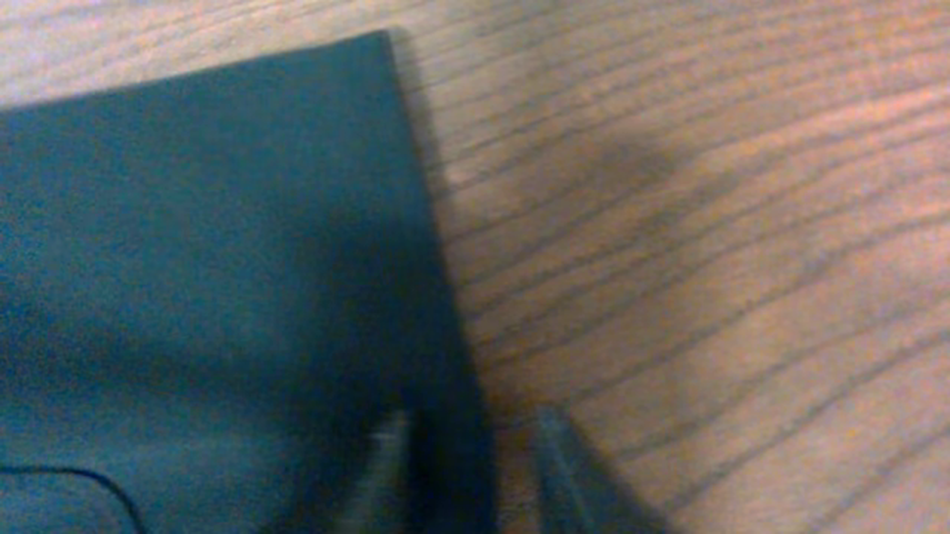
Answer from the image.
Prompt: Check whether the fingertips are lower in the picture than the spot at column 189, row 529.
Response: No.

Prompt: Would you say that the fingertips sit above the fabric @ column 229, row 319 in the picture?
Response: No.

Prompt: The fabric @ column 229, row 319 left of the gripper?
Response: Yes

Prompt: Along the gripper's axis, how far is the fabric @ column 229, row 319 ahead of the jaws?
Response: Approximately 19 mm.

